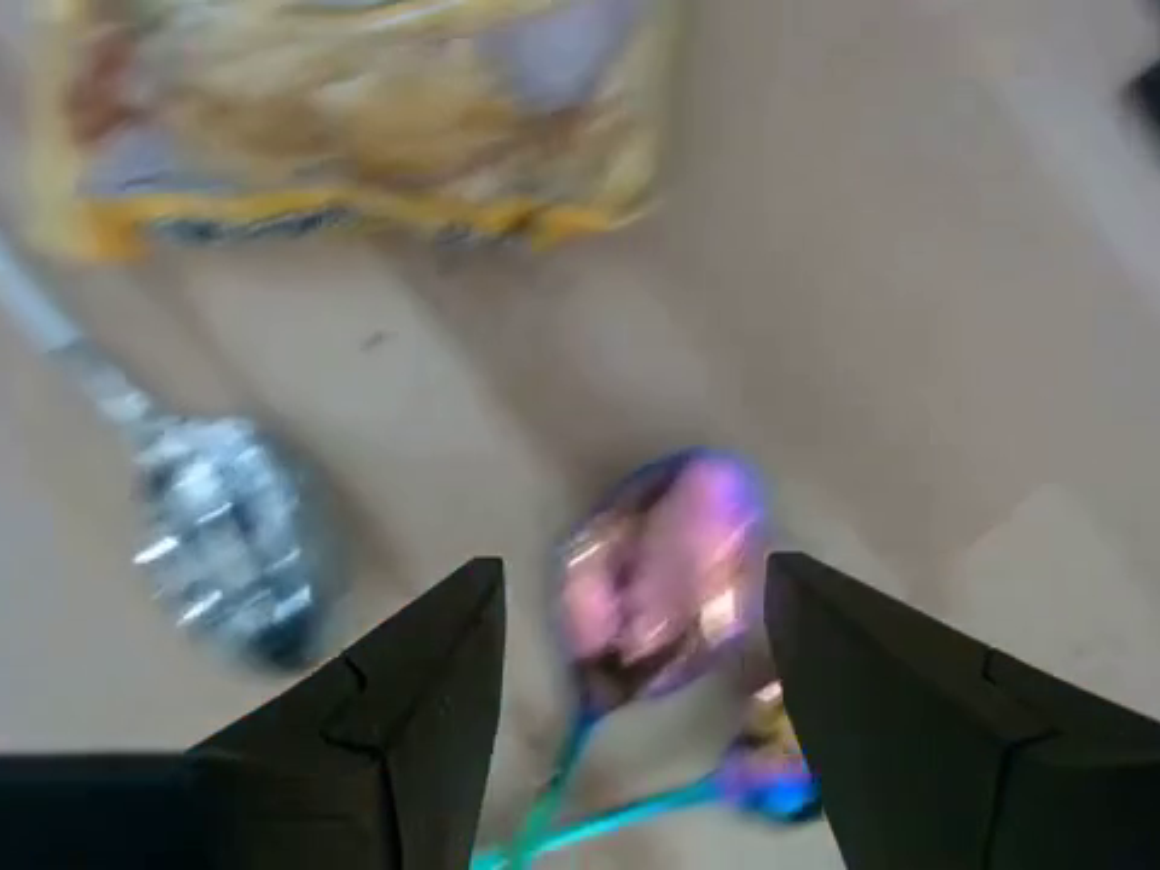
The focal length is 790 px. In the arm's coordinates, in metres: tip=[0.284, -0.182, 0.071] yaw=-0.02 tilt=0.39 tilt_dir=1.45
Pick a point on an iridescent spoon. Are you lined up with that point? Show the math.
Iridescent spoon: at (660, 581)
Where the gripper would land: (593, 542)
Error right in the image ≈ 0.013 m
Error up in the image ≈ -0.008 m
Image right, in the arm's axes = (cos(yaw), sin(yaw)) = (cos(-0.02), sin(-0.02)) = (1.000, -0.020)
Image up, in the arm's axes = (-sin(yaw), cos(yaw)) = (0.020, 1.000)
Move = error right · image right + error up · image up = 0.013 · (1.000, -0.020) + (-0.008) · (0.020, 1.000) = (0.013, -0.008) m
New position = tip + move = (0.284, -0.182) + (0.013, -0.008) = (0.297, -0.190) m
Length of the move = √(0.013² + (-0.008)²) = 0.015 m
Lined up (within 0.02 m)? 0.015 < 0.02, so yes
